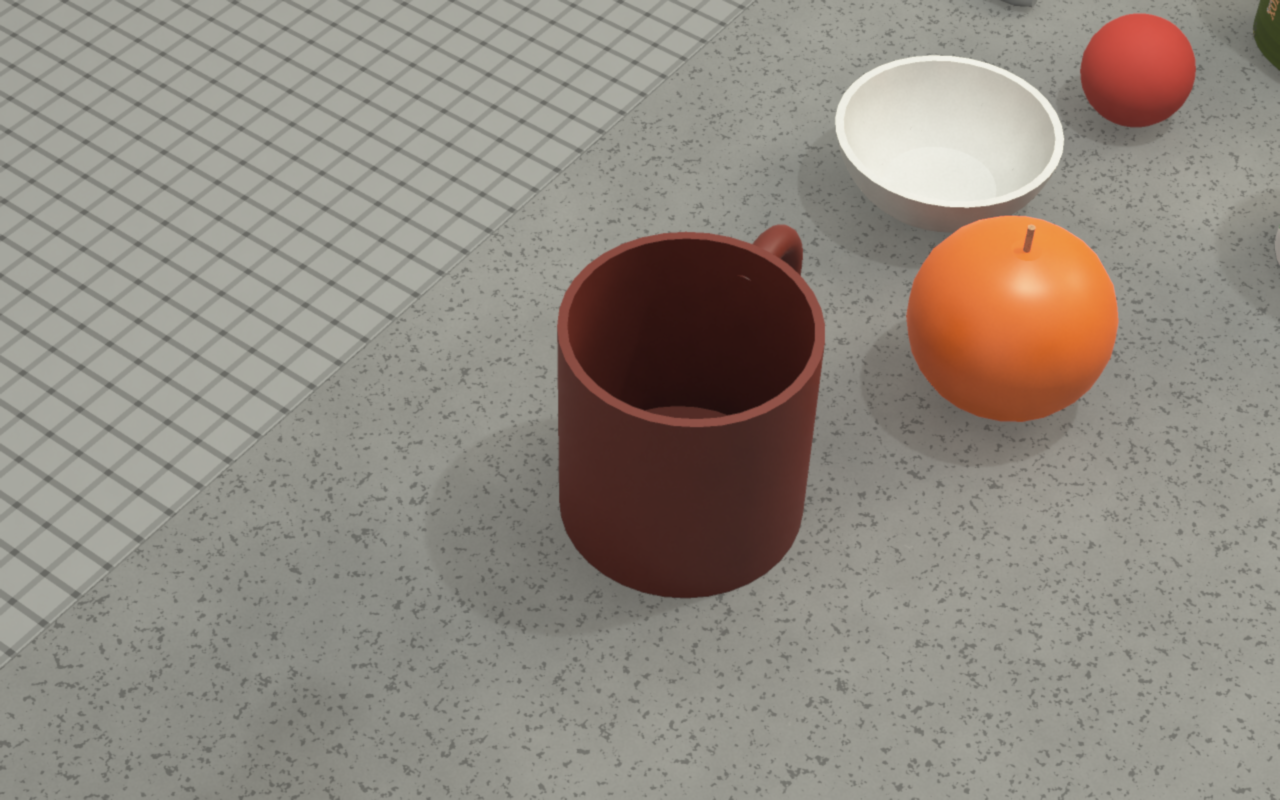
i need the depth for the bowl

~801 millimeters

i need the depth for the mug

~696 millimeters

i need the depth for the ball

~786 millimeters

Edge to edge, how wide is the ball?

~42 millimeters

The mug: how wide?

~77 millimeters

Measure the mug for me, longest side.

~113 millimeters

